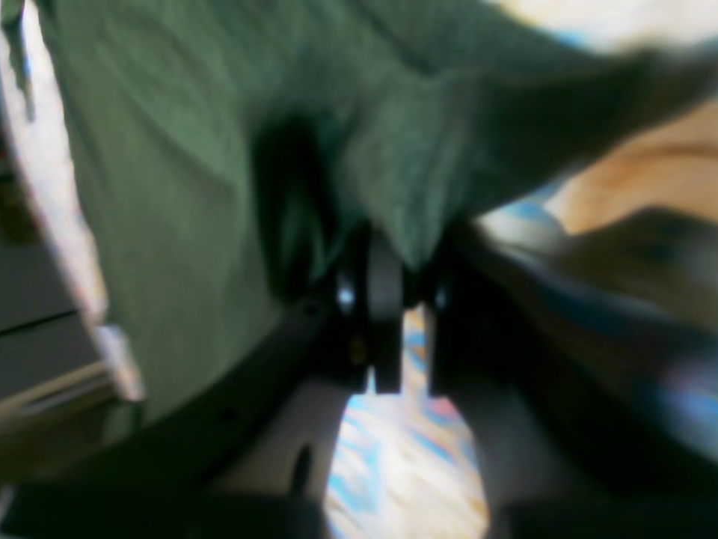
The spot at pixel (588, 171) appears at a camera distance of 8 cm.
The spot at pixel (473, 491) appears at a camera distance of 14 cm.
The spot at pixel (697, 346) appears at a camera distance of 7 cm.
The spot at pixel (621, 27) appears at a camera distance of 7 cm.
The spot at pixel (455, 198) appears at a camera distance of 10 cm.
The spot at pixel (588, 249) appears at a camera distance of 8 cm.
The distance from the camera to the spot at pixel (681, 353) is 8 cm.
